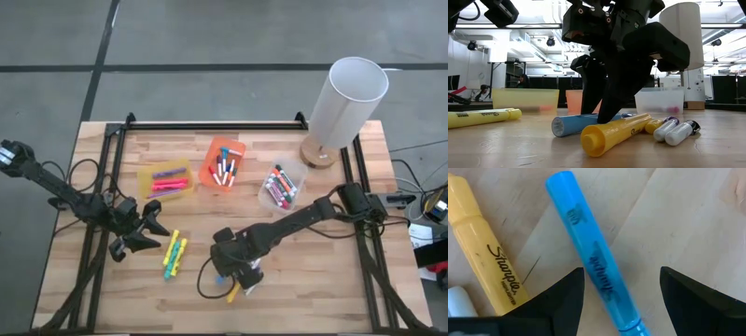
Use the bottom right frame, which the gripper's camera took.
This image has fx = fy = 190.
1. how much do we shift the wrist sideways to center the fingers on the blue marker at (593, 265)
1.9 centimeters left
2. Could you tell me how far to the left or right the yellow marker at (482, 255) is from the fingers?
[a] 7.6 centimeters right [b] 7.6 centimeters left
[b] 7.6 centimeters left
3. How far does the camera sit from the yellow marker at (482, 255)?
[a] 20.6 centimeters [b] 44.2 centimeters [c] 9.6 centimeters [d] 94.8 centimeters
[c] 9.6 centimeters
